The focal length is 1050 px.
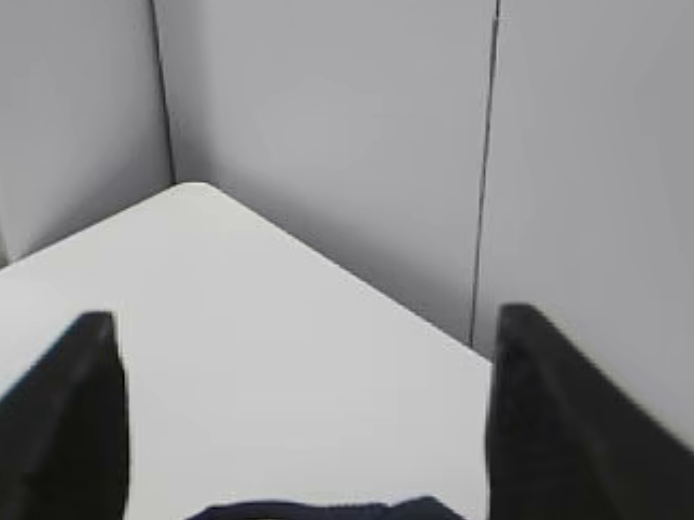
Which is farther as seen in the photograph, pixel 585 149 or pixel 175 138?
pixel 175 138

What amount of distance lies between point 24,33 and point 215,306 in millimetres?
290

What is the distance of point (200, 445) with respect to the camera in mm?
778

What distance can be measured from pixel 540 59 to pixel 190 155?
1.662 ft

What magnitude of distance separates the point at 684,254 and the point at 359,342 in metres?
0.266

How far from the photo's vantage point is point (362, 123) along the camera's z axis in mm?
910

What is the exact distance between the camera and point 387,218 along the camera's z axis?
94.3cm

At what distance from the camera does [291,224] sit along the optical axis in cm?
105.4

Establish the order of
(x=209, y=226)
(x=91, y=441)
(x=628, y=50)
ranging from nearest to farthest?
(x=91, y=441) < (x=628, y=50) < (x=209, y=226)

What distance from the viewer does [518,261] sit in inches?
33.29

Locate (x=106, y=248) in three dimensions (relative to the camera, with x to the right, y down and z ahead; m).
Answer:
(-0.224, -0.011, 0.980)

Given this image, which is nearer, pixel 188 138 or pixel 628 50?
pixel 628 50

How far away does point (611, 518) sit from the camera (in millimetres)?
80

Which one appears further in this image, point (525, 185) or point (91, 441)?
point (525, 185)

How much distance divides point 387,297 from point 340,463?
0.186 meters

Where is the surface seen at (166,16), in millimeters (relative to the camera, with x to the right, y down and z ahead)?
(-183, -247, 1046)

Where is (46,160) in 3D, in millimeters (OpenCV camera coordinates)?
(-278, -92, 964)

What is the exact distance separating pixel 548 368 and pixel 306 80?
0.854 m

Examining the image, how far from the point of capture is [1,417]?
3.66 inches

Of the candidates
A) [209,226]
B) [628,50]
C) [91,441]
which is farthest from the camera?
[209,226]

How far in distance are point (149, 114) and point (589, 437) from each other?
1015 millimetres

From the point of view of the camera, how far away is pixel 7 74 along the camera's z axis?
2.935 ft

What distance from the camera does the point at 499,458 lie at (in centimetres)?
11.2
